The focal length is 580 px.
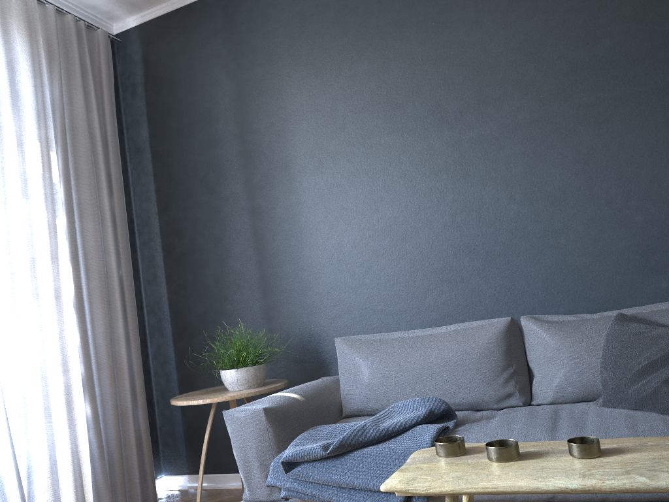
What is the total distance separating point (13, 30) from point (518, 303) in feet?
9.20

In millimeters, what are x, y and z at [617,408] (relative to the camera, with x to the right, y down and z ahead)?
(1034, 543, 2120)

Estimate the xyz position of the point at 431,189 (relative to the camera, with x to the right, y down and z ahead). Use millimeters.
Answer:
(496, -363, 2964)

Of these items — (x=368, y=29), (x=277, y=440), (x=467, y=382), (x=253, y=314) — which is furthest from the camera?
(x=253, y=314)

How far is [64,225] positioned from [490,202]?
2148 mm

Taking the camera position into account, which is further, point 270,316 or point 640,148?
point 270,316

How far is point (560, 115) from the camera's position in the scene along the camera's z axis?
108 inches

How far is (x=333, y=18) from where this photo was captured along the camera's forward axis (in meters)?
3.21

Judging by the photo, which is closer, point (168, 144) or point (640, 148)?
point (640, 148)

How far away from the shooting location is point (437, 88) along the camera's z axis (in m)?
2.97

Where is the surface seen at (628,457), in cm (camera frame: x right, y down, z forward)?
(59, 39, 115)

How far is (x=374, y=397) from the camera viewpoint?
2.63 m

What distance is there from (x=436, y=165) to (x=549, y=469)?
2.02m

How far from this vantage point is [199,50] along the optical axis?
357 cm

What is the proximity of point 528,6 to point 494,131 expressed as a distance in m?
0.61

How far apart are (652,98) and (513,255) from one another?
0.92m

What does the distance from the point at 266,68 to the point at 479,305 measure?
1817mm

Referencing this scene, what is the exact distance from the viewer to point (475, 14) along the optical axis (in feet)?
9.52

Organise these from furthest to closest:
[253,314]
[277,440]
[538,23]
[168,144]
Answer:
[168,144]
[253,314]
[538,23]
[277,440]

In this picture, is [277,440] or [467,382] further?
[467,382]

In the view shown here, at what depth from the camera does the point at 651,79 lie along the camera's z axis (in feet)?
8.48

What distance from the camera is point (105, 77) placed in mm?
3394

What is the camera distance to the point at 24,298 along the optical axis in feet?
8.72
